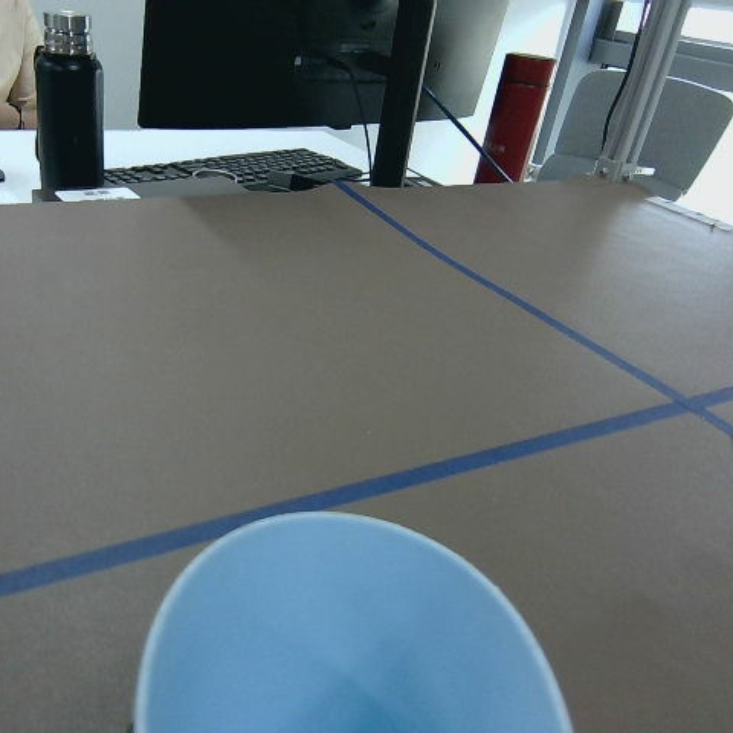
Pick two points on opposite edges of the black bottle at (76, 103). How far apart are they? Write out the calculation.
Physical size ≈ 6.8 cm
Endpoints: (38, 104), (103, 103)
Apparent size = √((103 − 38)² + (104 − 103)²) = 65 px
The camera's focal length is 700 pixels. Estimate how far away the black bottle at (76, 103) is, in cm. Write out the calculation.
Depth = focal length × physical size / apparent size = 700 × 6.8 / 65 = 73.2 cm
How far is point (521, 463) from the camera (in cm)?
33.8
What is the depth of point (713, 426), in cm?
38.5
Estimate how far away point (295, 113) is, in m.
0.794
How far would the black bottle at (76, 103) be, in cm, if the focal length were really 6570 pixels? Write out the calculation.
Depth = focal length × physical size / apparent size = 6570 × 6.8 / 65 = 687.3 cm
